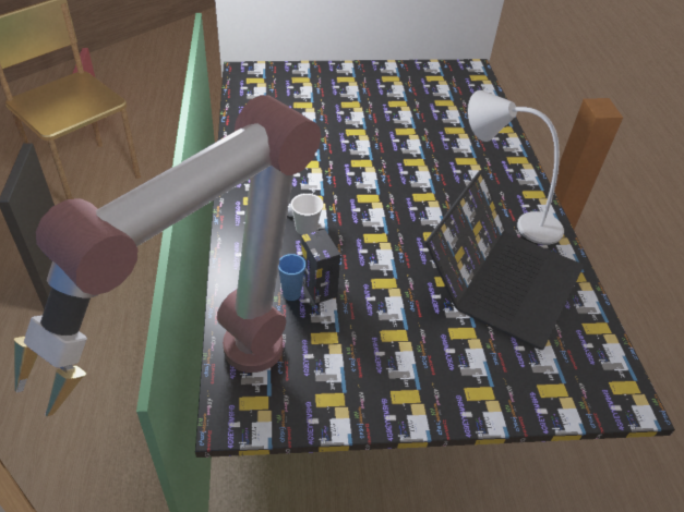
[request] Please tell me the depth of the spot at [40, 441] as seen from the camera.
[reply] The spot at [40, 441] has a depth from the camera of 2.27 metres.
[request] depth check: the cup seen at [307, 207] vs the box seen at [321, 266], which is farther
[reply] Comparing how far the cup seen at [307, 207] and the box seen at [321, 266] are from the camera, the farther is the cup.
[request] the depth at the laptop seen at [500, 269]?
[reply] The range from the camera to the laptop seen at [500, 269] is 1.73 metres.
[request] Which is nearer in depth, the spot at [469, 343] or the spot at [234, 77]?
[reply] In the depth comparison of the spot at [469, 343] and the spot at [234, 77], the closer one is the spot at [469, 343].
